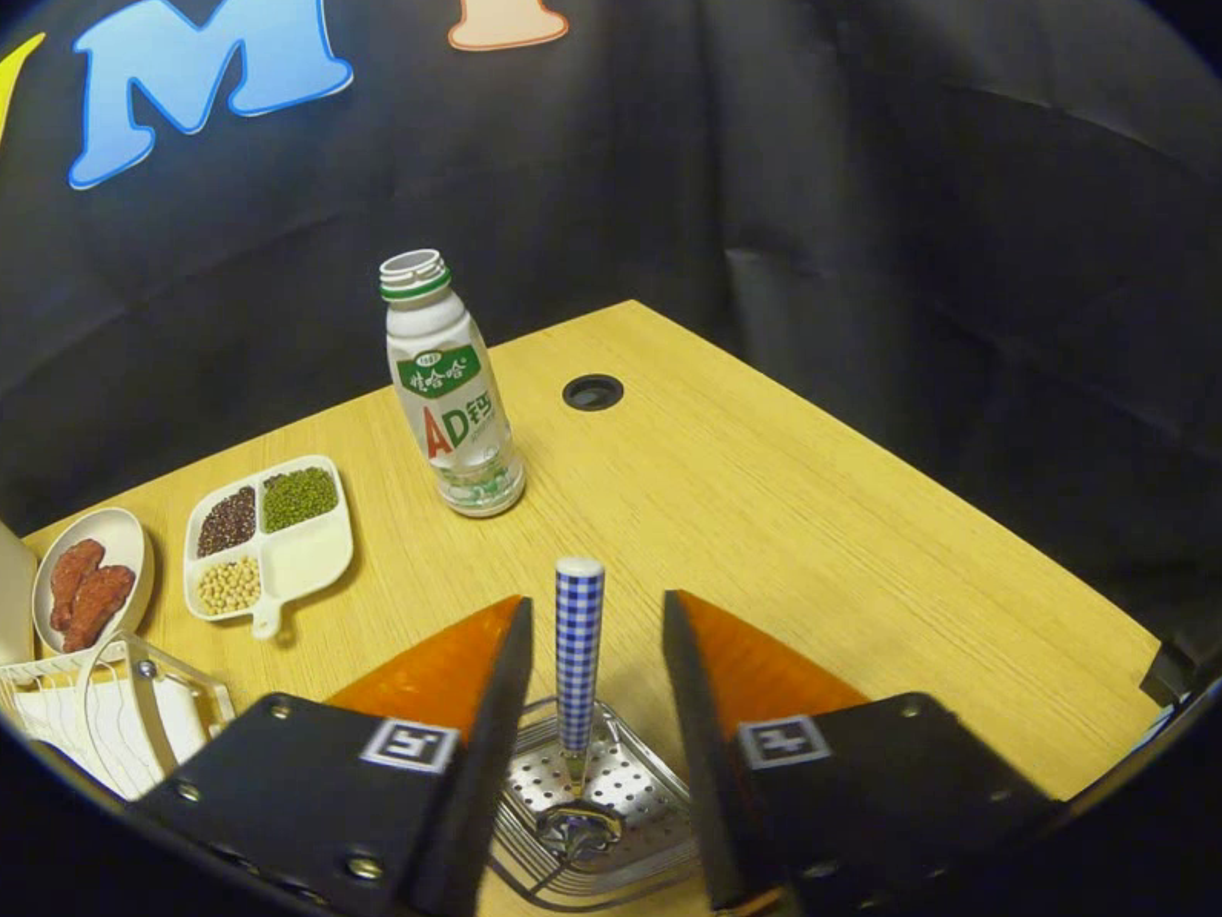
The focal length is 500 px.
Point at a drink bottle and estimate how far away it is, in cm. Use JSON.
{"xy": [452, 393], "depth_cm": 27.9}
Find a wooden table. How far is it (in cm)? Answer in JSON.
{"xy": [837, 526], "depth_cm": 30.6}
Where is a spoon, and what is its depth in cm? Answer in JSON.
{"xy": [576, 662], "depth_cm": 11.7}
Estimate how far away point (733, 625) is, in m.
0.115
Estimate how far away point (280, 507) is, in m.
0.335
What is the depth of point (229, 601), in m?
0.256
